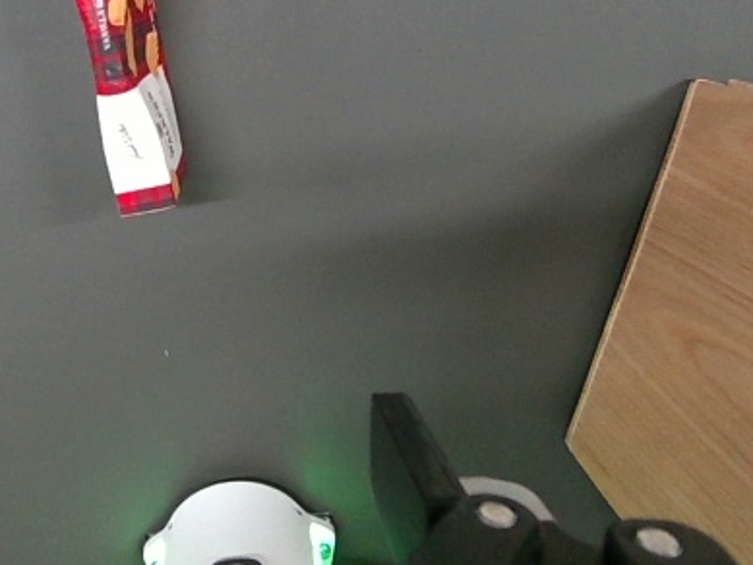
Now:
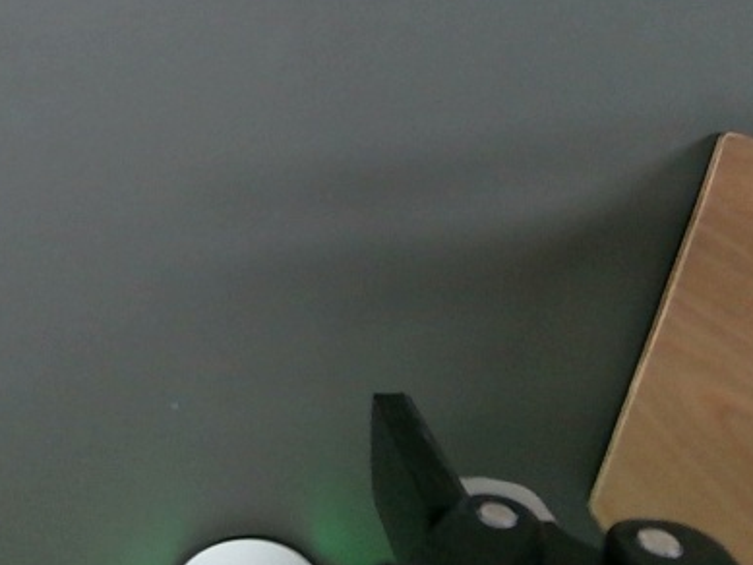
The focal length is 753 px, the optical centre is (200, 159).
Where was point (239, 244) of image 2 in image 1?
[227, 193]
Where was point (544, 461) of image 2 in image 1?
[524, 401]
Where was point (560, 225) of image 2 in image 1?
[538, 170]
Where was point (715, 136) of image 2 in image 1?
[686, 82]
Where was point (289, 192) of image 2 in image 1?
[275, 141]
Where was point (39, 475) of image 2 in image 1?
[35, 422]
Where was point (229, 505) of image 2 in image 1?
[220, 449]
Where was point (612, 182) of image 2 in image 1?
[588, 128]
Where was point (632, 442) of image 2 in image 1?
[606, 378]
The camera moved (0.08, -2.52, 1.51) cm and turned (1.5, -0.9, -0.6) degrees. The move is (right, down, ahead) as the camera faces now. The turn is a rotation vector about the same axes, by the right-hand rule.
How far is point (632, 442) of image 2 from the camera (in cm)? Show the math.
In image 1: (606, 378)
Lens distortion: small
Corrected for the turn = (606, 378) rotated by (-1.5, 0.9, 0.6) degrees = (622, 406)
Shift in y = 406 − 442 = -36 px
Pixels from centre = 406 − 159 = 247 px
Depth = (focal length × move down − pixels from centre × move ahead) ÷ shift = (753 × (-2.52) − 247 × 1.51) ÷ (-36) = (-1897.56 − 372.97) ÷ (-36) = -2270.53 ÷ (-36) = 63.1 cm
